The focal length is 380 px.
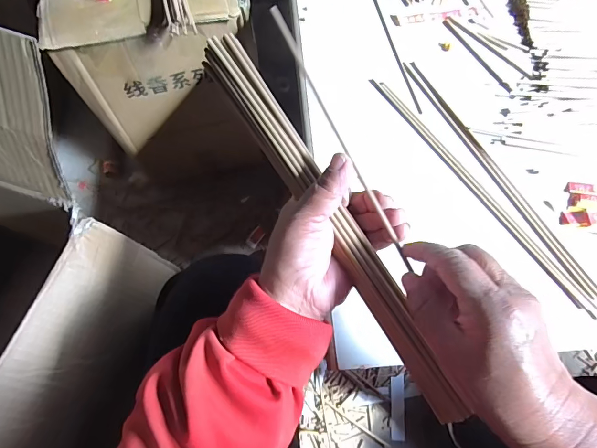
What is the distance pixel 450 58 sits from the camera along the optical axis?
1.515 feet

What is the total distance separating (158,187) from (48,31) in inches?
15.35

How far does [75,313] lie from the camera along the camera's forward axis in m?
0.374

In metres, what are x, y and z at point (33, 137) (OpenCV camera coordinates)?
(-0.231, -0.076, 0.332)

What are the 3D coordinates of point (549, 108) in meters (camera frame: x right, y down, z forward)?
(0.286, -0.132, 0.434)

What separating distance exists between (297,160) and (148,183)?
659 millimetres

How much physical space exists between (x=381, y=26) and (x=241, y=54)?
0.867 ft

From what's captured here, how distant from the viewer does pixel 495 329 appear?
196 mm

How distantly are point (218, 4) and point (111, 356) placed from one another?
46.6 cm

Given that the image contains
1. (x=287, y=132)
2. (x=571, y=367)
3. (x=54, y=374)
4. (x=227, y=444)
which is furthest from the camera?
(x=571, y=367)

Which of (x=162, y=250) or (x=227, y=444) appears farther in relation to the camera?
(x=162, y=250)

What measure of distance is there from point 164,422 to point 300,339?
101 millimetres

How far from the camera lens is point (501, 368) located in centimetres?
19.7

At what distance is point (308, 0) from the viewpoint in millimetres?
483

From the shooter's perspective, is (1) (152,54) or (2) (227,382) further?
(1) (152,54)

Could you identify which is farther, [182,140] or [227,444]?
[182,140]

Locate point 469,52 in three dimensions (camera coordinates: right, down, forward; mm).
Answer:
(209, -209, 465)

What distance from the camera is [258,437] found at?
0.239m

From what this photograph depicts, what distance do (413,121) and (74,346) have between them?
42.2 cm

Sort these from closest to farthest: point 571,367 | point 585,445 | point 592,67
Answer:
point 585,445, point 592,67, point 571,367

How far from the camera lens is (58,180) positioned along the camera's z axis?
1.176 feet

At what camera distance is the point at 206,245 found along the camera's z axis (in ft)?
2.640

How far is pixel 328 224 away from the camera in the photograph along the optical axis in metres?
0.268
